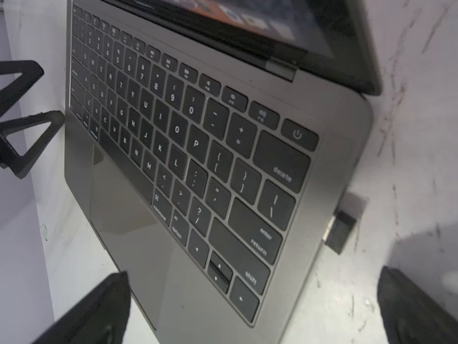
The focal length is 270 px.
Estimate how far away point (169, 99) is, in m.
0.165
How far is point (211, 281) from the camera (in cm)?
15.7
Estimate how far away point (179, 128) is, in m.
0.162
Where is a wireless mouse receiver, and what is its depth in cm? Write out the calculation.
Location: (341, 227)
Edge pixels: (331, 249), (348, 215)
Size in pixels = √((348 − 331)² + (249 − 215)²) = 38 px
True size ≈ 1.6 cm
Depth = focal length × true size / size in pixels = 270 × 1.6 / 38 = 11.4 cm
